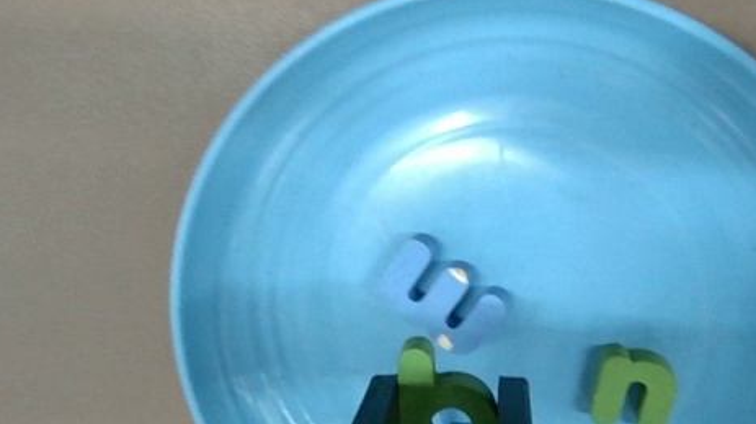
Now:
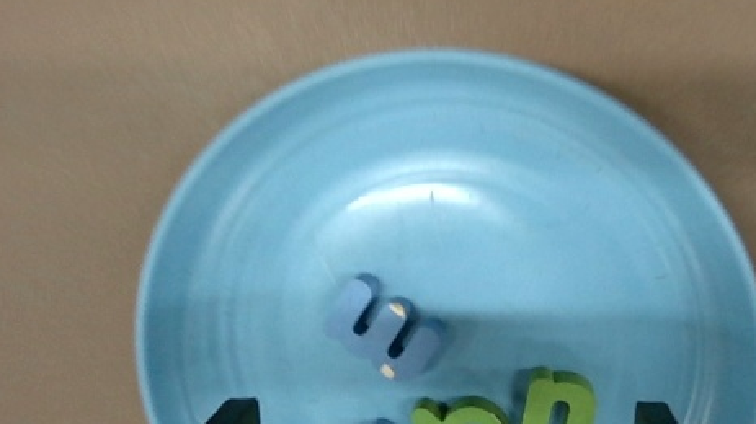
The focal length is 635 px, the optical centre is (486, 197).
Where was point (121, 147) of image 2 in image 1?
[156, 87]
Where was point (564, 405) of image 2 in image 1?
[640, 386]
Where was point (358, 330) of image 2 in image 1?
[413, 296]
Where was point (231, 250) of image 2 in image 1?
[275, 203]
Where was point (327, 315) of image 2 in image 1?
[379, 278]
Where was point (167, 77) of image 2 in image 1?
[207, 9]
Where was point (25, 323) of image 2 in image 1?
[51, 277]
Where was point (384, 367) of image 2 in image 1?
[441, 338]
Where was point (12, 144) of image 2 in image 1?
[37, 81]
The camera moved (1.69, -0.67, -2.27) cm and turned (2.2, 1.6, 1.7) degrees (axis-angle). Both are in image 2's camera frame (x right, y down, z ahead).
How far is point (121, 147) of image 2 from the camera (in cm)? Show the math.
In image 1: (156, 87)
Lens distortion: small
Without the rotation = (156, 87) rotated by (-2.2, -1.6, -1.7) degrees = (132, 121)
Shift in y = 121 - 147 = -26 px
Pixels from centre = 121 - 197 = -76 px
Depth = (focal length × move down - pixels from centre × move ahead) / shift = (635 × (-0.67) - (-76) × (-2.27)) / (-26) = (-425.45 - 172.52) / (-26) = -597.97 / (-26) = 23.0 cm
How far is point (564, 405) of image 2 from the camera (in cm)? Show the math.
In image 1: (640, 386)
Lens distortion: small
Without the rotation = (640, 386) rotated by (-2.2, -1.6, -1.7) degrees = (629, 407)
Shift in x = 629 - 564 = 65 px
Pixels from centre = 629 - 486 = 143 px
Depth = (focal length × move right - pixels from centre × move ahead) / shift = (635 × 1.69 - 143 × (-2.27)) / 65 = (1073.15 - (-324.61)) / 65 = 1397.76 / 65 = 21.5 cm
